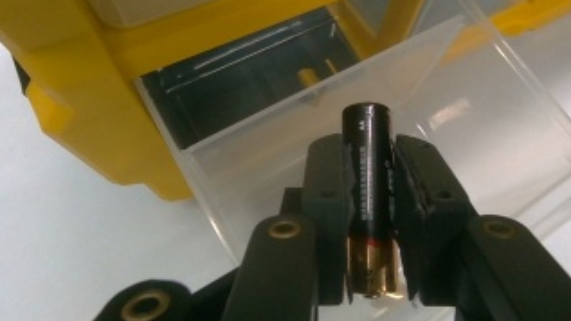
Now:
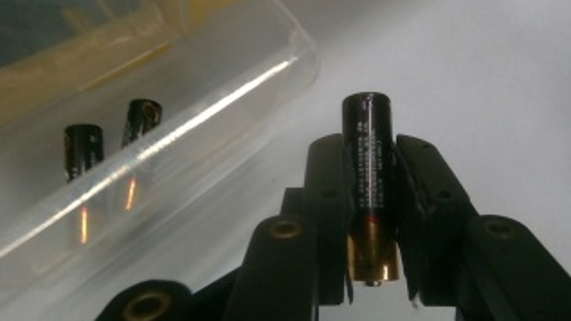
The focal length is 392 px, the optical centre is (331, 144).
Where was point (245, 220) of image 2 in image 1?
hidden
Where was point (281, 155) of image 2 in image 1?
hidden
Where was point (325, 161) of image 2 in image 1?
on the gripper
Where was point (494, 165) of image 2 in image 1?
out of view
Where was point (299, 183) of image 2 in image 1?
hidden
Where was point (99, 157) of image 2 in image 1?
hidden
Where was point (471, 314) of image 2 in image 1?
on the gripper
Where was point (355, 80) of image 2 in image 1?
[544, 154]
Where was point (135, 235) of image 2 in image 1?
hidden
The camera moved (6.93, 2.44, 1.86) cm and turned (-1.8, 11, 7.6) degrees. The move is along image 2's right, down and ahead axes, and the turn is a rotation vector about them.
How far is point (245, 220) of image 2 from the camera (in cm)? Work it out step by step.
Match in image 1: hidden, so can't triangulate
Depth ≈ 19.9 cm
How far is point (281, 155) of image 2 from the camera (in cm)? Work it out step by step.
Match in image 1: hidden, so can't triangulate
Depth ≈ 21.7 cm
